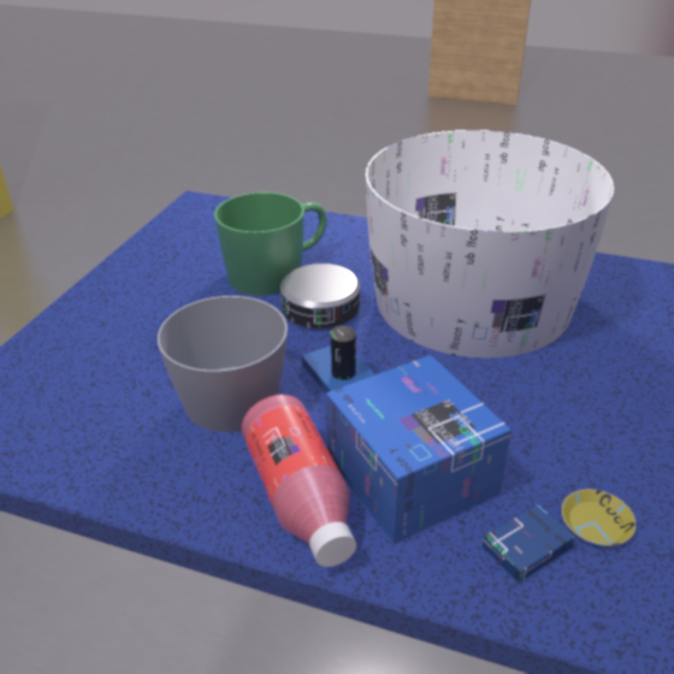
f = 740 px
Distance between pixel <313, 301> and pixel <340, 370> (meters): 0.10
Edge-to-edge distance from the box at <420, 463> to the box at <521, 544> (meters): 0.03
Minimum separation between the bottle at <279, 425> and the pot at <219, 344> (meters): 0.02
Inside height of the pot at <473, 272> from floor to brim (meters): 0.14
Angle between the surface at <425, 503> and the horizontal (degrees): 90
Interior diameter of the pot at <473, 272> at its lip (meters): 0.24
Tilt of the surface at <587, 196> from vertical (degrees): 3
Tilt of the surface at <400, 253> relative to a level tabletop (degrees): 86
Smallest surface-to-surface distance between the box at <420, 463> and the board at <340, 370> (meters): 0.04
